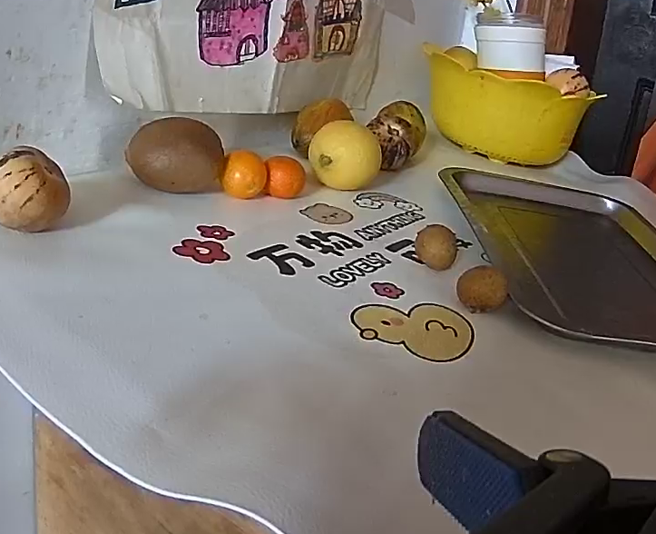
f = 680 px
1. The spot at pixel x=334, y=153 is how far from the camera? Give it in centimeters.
50.2 cm.
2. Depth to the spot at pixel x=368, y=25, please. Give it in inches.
26.1 in.
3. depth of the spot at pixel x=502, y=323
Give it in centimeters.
37.1 cm.
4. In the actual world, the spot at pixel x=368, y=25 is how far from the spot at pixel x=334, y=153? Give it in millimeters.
231 mm.
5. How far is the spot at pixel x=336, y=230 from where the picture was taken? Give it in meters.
0.452 m.
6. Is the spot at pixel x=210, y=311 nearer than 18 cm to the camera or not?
No.
